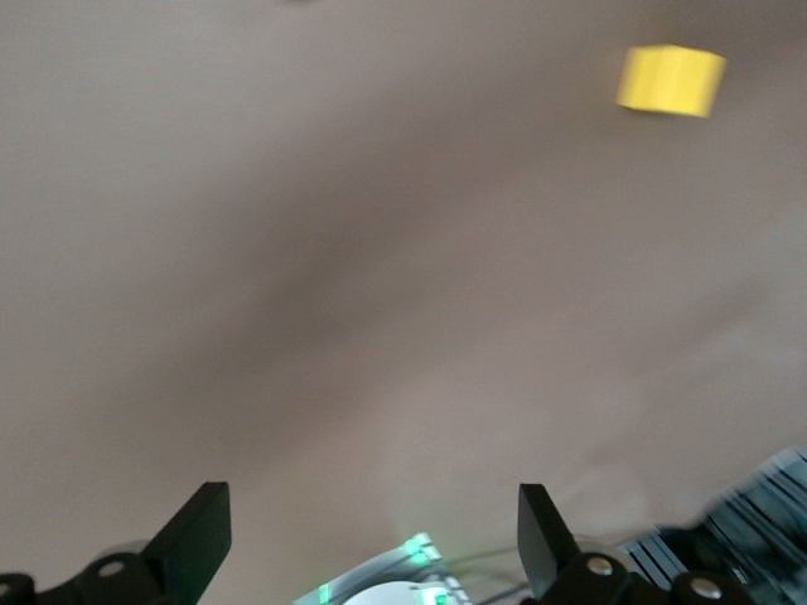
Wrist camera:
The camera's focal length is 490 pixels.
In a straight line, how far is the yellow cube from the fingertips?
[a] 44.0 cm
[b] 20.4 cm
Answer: [a] 44.0 cm
